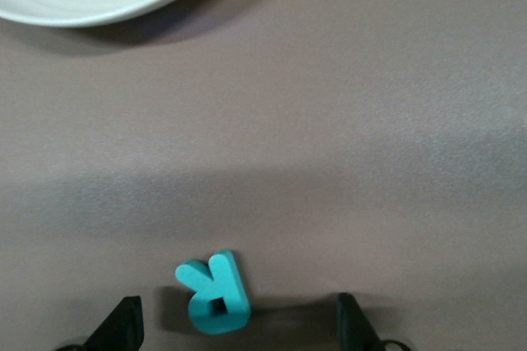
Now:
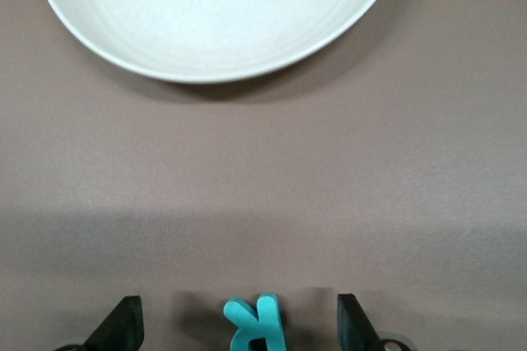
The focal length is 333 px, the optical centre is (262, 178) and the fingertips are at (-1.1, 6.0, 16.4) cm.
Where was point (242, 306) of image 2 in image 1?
[195, 268]
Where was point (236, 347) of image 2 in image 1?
[193, 310]
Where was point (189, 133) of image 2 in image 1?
[113, 88]
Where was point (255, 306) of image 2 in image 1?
[207, 266]
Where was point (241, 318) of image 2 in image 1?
[195, 279]
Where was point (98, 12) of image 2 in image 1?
out of view
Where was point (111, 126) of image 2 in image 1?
[29, 93]
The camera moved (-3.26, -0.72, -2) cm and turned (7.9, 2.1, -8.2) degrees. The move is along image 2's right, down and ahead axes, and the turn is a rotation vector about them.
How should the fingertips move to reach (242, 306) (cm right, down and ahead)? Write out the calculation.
Same point in image 1: (195, 268)
Lens distortion: small
Corrected for the turn = (195, 268) rotated by (-7.9, -2.1, 8.2) degrees = (162, 308)
Disparity in x = 162 − 242 = -80 px
Pixels from centre = 162 − 262 = -100 px
Depth = (focal length × move right − pixels from centre × move ahead) / disparity = (333 × (-3.26) − (-100) × (-2)) / (-80) = (-1085.58 − 200) / (-80) = -1285.58 / (-80) = 16.1 cm
Right of the camera = (x − centre x) × depth / focal length = (242 − 262) × 16.1 / 333 = -1.0 cm
Down from the camera = (y − centre y) × depth / focal length = (306 − 178) × 16.1 / 333 = 6.2 cm
From the fingertips = (right, down, depth) − fingertips = (-1.0, 6.2, 16.1) − (-1.1, 6.0, 16.4) = (0.1, 0.2, -0.3) cm
Would closing now pinch that exact spot? yes
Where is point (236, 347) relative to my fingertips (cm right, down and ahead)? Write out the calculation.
Same point in image 1: (193, 310)
Lens distortion: small
Corrected for the turn = (193, 310) rotated by (-7.9, -2.1, 8.2) degrees = (152, 355)
Disparity in x = 152 − 236 = -84 px
Pixels from centre = 152 − 262 = -110 px
Depth = (focal length × move right − pixels from centre × move ahead) / disparity = (333 × (-3.26) − (-110) × (-2)) / (-84) = (-1085.58 − 220) / (-84) = -1305.58 / (-84) = 15.5 cm
Right of the camera = (x − centre x) × depth / focal length = (236 − 262) × 15.5 / 333 = -1.2 cm
Down from the camera = (y − centre y) × depth / focal length = (347 − 178) × 15.5 / 333 = 7.9 cm
From the fingertips = (right, down, depth) − fingertips = (-1.2, 7.9, 15.5) − (-1.1, 6.0, 16.4) = (-0.1, 1.9, -0.9) cm
Would closing now pinch that exact spot? no
